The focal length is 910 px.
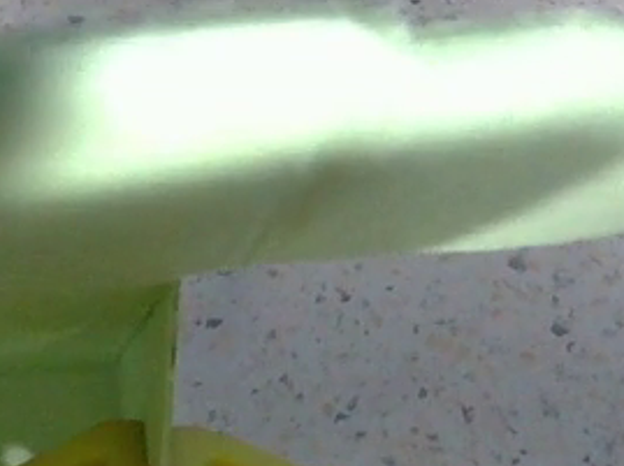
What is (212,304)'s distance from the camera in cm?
20.6

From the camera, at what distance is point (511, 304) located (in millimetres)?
220

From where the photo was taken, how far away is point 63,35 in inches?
9.35

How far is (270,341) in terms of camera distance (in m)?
0.204

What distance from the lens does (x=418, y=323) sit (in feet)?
0.701

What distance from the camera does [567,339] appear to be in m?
0.219

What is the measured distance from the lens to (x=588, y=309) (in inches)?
8.80

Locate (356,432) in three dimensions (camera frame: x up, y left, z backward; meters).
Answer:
(-0.041, -0.008, -0.198)

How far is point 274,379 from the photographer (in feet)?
0.656

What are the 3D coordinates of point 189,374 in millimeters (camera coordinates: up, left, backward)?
(-30, 27, -196)

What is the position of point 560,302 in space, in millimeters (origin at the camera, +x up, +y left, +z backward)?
(-15, -55, -223)

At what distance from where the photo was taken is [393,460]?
196 mm
